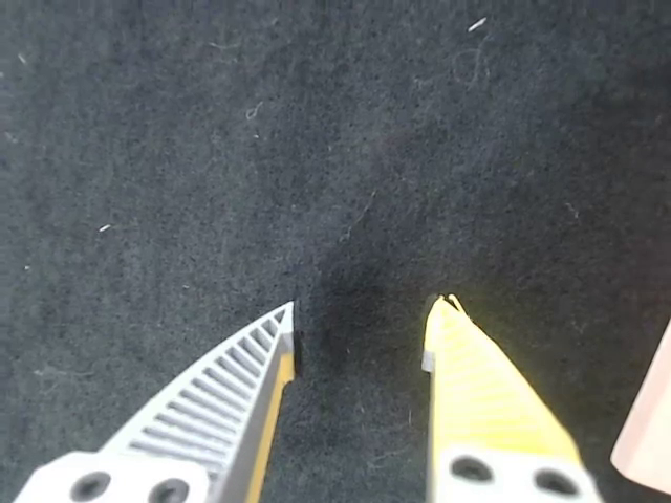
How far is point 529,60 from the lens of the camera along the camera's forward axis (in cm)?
12.5

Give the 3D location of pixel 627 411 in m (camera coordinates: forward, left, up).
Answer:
(0.132, -0.084, -0.046)

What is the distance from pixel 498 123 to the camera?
127 mm

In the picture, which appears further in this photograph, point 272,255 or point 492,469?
point 272,255

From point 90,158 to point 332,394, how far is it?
0.326 feet

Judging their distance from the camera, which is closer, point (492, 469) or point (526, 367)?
point (492, 469)

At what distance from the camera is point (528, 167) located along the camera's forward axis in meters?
0.128

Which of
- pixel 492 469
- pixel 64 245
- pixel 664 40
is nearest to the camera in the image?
pixel 492 469

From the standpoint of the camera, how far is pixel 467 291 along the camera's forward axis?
0.133 meters

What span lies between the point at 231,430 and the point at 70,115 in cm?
10.7

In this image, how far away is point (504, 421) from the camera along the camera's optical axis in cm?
8.6

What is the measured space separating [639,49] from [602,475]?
0.116m

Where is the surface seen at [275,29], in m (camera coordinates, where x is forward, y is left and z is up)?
(0.131, 0.013, 0.059)

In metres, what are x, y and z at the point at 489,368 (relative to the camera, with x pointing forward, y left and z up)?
(0.100, -0.034, -0.026)

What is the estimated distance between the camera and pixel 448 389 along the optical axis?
0.095m

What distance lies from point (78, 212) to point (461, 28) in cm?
12.0

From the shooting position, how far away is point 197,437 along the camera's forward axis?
8.3 centimetres

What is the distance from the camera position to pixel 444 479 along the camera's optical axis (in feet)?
0.234

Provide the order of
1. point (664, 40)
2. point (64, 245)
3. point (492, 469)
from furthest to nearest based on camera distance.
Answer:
point (64, 245), point (664, 40), point (492, 469)

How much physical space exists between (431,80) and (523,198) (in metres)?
0.040

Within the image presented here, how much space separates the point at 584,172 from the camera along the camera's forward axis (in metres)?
0.126

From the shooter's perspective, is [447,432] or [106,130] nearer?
[447,432]

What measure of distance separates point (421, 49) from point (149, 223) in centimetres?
9.1
